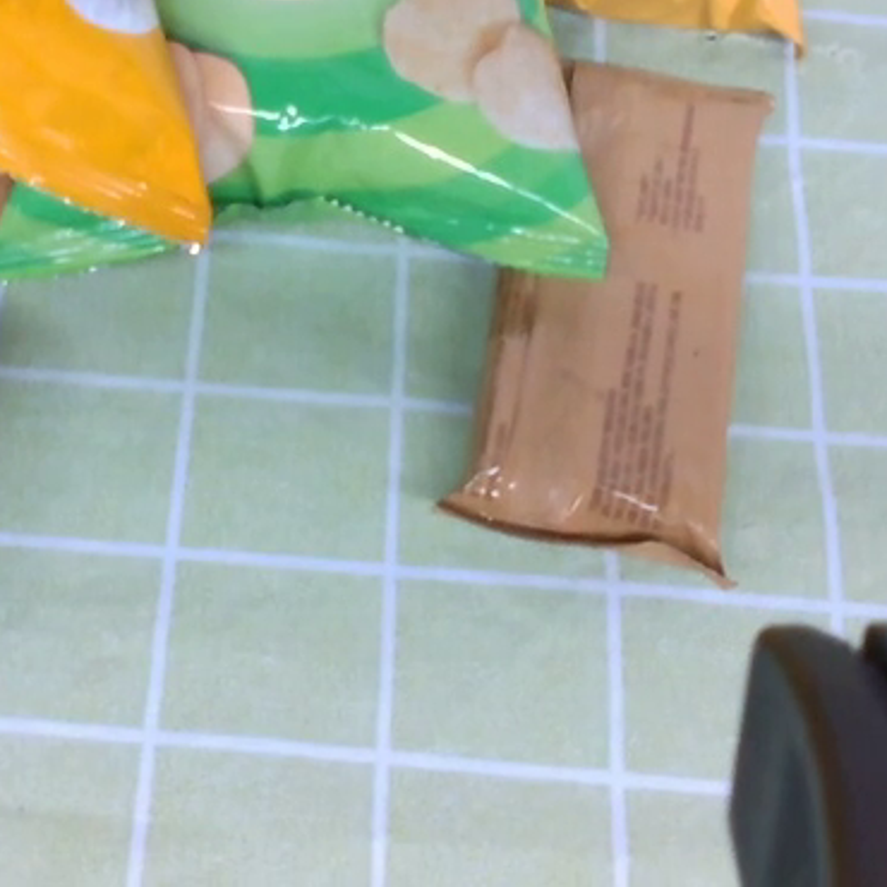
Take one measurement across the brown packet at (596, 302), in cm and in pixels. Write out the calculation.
Real size ≈ 5.5 cm
Opposite edges: (500, 279), (740, 337)
Size in pixels = sqrt((740 - 500)^2 + (337 - 279)^2) = 247 px
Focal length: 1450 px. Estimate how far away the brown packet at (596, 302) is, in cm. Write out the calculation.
Depth = focal length * real size / size in pixels = 1450 * 5.5 / 247 = 32.3 cm
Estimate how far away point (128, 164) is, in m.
0.294
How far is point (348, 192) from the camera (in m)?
0.325
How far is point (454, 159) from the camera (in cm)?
31.7
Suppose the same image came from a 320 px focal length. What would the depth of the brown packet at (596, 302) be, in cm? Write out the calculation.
Depth = focal length * real size / size in pixels = 320 * 5.5 / 247 = 7.1 cm
